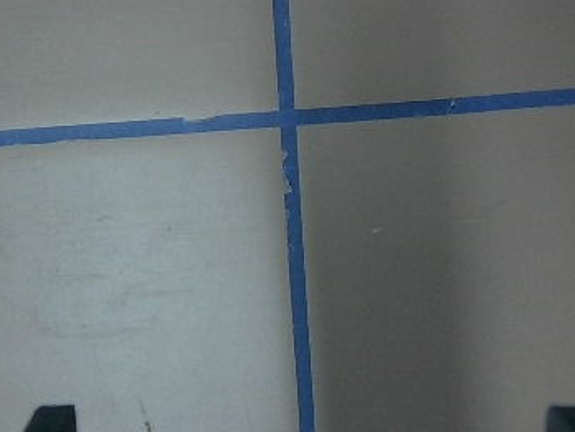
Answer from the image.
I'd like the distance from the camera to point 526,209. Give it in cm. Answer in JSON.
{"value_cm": 48.5}

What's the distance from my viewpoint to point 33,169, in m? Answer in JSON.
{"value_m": 0.468}

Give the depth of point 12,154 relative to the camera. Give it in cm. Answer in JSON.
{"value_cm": 46.6}

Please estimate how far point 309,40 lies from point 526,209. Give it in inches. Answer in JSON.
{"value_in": 6.7}

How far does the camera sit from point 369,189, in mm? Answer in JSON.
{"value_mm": 479}

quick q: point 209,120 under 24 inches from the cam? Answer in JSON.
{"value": true}

